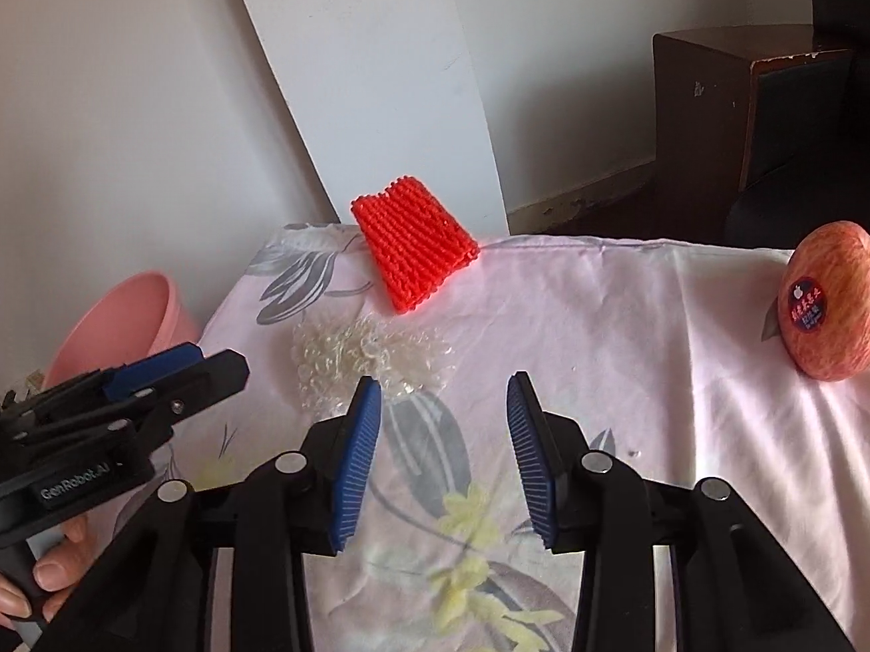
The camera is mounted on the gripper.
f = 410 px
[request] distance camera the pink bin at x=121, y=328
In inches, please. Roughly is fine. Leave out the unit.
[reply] 15
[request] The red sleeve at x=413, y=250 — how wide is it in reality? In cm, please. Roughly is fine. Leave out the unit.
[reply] 6
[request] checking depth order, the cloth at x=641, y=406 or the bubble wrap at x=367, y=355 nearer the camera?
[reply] cloth
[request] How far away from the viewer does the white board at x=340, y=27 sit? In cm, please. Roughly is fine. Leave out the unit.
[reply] 46
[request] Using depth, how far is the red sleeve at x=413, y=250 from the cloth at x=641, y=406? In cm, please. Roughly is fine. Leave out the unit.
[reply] 17
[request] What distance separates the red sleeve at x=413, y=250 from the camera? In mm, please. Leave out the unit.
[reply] 272
